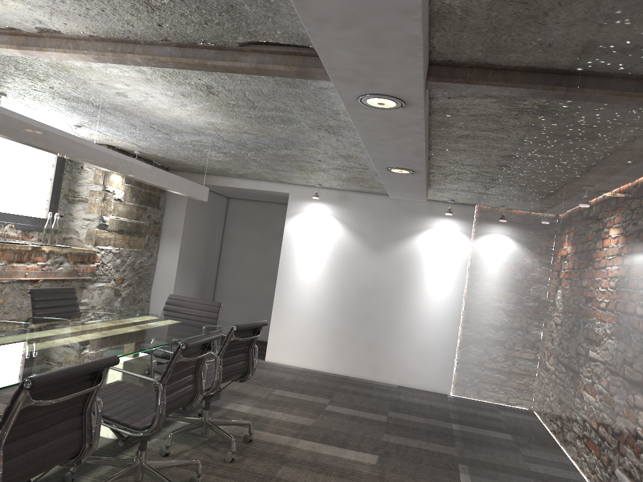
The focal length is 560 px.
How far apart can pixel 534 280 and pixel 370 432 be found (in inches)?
102

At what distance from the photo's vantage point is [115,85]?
3.29m

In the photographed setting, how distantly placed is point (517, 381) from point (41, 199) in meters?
4.76

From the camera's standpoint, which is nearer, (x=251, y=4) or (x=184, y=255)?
(x=251, y=4)

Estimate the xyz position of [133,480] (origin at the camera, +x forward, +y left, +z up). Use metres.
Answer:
(2.95, 1.00, -1.27)

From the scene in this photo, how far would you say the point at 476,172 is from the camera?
4.40 m

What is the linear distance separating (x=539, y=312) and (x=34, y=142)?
2261 mm

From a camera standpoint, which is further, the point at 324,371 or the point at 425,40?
the point at 324,371

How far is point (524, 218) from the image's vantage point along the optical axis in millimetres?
2707

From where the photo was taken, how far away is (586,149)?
1.70 metres

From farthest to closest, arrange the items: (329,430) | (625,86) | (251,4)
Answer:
(329,430) → (251,4) → (625,86)

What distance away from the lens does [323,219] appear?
6.61 metres

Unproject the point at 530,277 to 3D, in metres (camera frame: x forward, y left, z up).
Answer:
(2.35, -0.88, -0.15)

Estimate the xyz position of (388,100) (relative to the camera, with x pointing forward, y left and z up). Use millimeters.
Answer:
(2430, -292, 612)

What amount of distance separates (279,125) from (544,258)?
214cm

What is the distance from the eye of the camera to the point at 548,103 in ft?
8.14

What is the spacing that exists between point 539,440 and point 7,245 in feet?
13.8

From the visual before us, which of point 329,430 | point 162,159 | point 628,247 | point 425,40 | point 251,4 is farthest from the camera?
point 162,159

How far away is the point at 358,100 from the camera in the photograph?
2413 millimetres

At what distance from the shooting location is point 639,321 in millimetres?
1102

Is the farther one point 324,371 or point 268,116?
point 324,371

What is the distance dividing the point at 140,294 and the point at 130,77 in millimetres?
4102

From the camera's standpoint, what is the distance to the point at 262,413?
4503 mm
